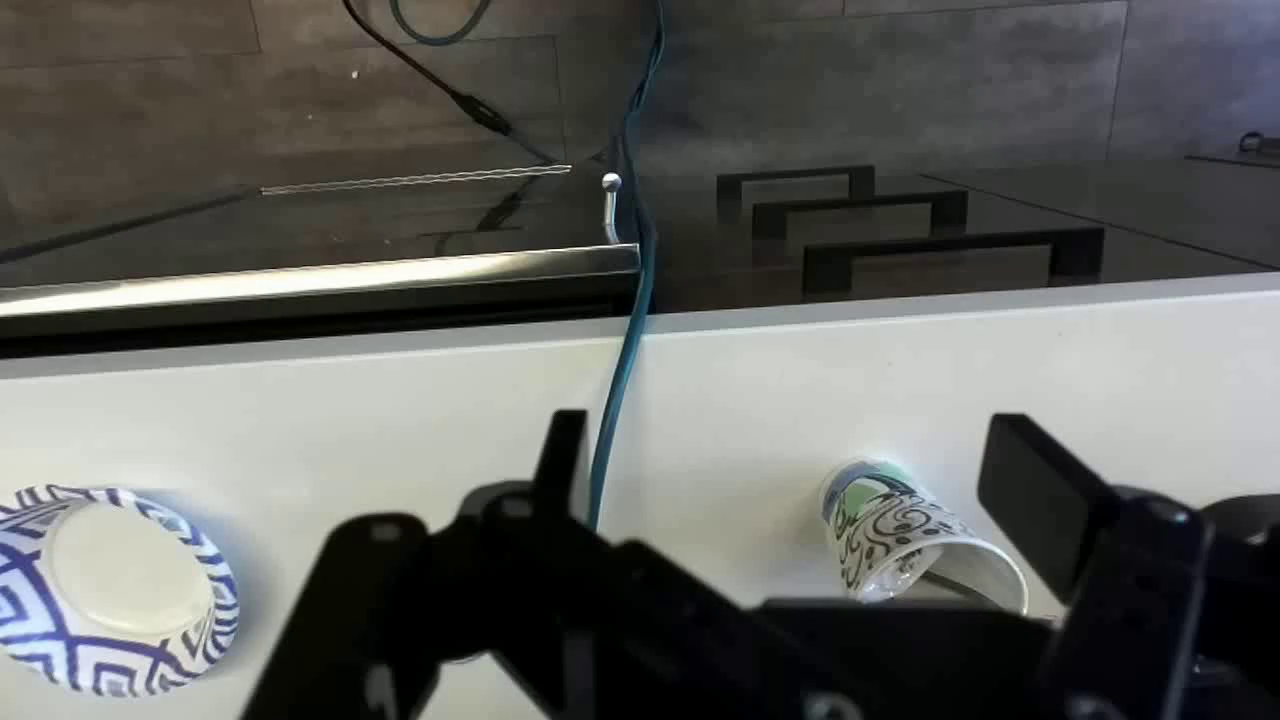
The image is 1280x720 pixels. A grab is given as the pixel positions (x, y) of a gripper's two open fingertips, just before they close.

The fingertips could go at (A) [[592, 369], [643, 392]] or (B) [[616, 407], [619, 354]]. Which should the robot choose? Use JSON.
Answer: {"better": "A", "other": "too_narrow"}

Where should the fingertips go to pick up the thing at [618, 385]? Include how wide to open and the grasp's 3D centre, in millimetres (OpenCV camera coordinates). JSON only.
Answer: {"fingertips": [[590, 383], [639, 395]], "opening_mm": 30, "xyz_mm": [-17, 15, 425]}

